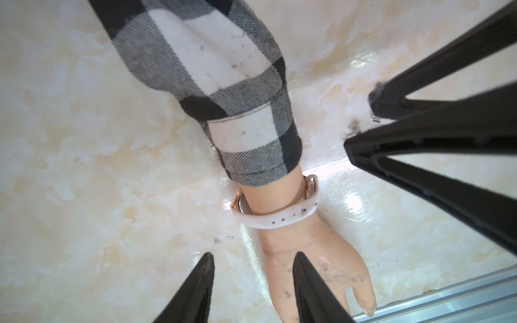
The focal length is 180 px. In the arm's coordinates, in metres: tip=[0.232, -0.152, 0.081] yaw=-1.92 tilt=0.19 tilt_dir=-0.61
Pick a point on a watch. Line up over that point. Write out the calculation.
Watch: pixel (280, 219)
Where the gripper would land: (252, 195)
Offset right in the picture ≈ 0.016 m
Offset up in the picture ≈ 0.005 m (as if seen from straight overhead; perspective puts the point's pixel below the landing spot)
Picture right, in the arm's axes = (cos(yaw), sin(yaw)) = (cos(-1.92), sin(-1.92)) = (-0.342, -0.940)
Picture up, in the arm's axes = (-sin(yaw), cos(yaw)) = (0.940, -0.342)
Move = offset right * picture right + offset up * picture up = 0.016 * (-0.342, -0.940) + 0.005 * (0.940, -0.342) = (-0.001, -0.017) m
New position = tip + move = (0.232, -0.152) + (-0.001, -0.017) = (0.231, -0.169) m
Length of the move = sqrt((-0.001)^2 + (-0.017)^2) = 0.017 m
Lined up already (within 0.02 m)? 0.017 < 0.02, so yes
